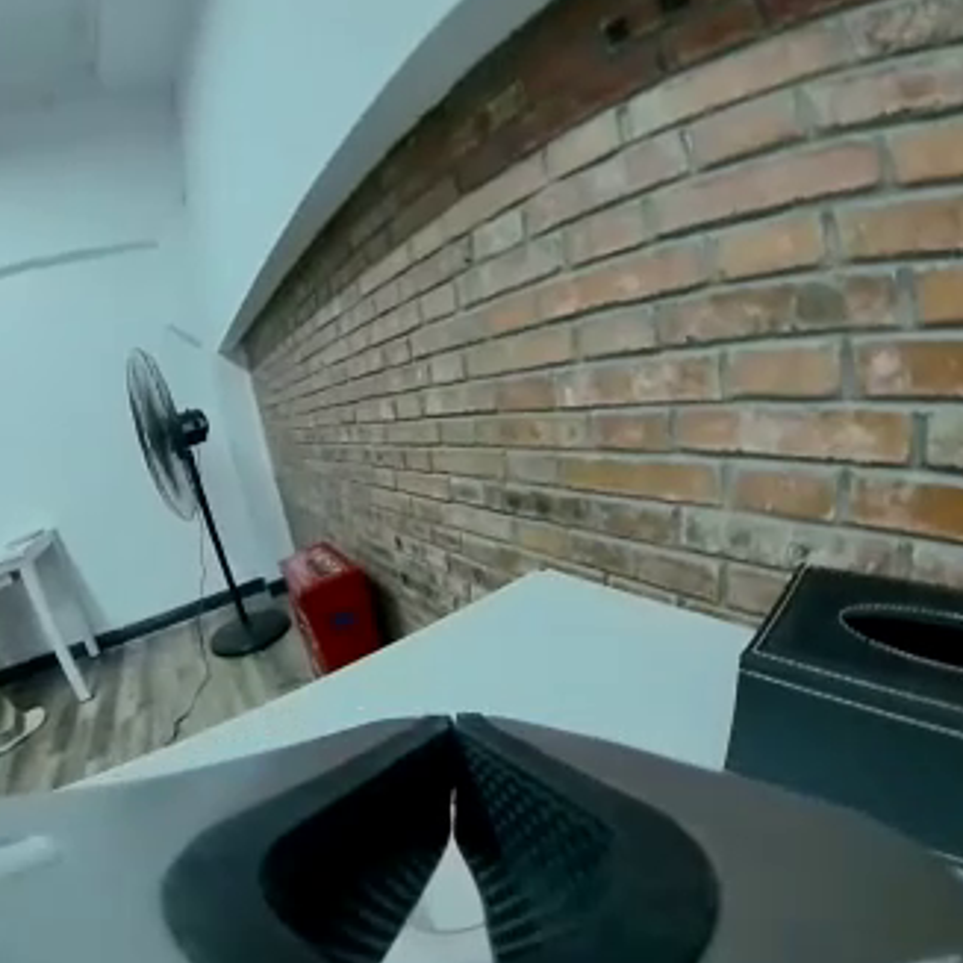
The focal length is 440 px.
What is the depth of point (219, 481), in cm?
261.1
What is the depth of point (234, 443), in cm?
260.0
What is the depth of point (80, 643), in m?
2.195
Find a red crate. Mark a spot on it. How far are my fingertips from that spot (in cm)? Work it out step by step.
Where the fingertips would meet: at (421, 700), depth ≈ 10.7 cm
Red crate: at (331, 602), depth ≈ 139.6 cm
Forward = object depth - fingertip depth = 139.6 - 10.7 = 128.9 cm
Right of the fingertips ≈ -37.4 cm
Down from the fingertips ≈ 30.7 cm
Distance = √(forward² + right² + down²) = √(128.9² + (-37.4)² + 30.7²) = 137.7 cm
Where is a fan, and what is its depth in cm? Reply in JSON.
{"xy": [169, 434], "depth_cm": 190.2}
